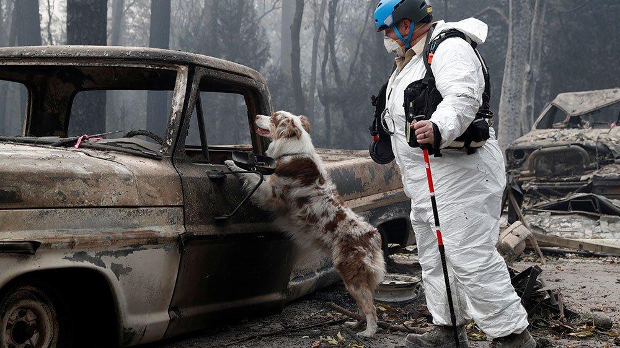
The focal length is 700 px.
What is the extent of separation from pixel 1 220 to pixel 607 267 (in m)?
7.06

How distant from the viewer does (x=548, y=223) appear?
993cm

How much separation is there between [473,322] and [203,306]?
207 centimetres

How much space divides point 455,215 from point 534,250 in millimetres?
5249

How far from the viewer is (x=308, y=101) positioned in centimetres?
3173

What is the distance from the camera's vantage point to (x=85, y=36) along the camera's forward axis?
10.7m

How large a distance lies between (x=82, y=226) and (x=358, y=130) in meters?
25.5

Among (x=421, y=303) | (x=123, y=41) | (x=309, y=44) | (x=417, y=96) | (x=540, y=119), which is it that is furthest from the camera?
(x=309, y=44)

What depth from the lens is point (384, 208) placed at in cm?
586

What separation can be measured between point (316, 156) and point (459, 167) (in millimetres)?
1259

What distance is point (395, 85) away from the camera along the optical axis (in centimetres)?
426

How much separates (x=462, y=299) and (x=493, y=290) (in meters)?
0.35

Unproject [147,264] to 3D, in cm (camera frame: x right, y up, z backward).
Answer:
(-82, -46, -353)

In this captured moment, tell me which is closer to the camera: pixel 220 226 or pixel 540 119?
pixel 220 226

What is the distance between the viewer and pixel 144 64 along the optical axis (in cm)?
406

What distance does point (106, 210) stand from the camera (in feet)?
11.0

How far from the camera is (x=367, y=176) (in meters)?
5.75

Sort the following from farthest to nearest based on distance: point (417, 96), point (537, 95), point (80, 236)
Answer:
1. point (537, 95)
2. point (417, 96)
3. point (80, 236)

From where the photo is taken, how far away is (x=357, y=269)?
4.53m

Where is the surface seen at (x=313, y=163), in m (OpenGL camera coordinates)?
(0.02, 0.07, -4.72)

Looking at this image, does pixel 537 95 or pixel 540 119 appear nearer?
pixel 540 119

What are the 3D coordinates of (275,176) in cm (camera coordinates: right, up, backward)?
(-23, -2, -463)

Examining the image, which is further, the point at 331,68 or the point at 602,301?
the point at 331,68
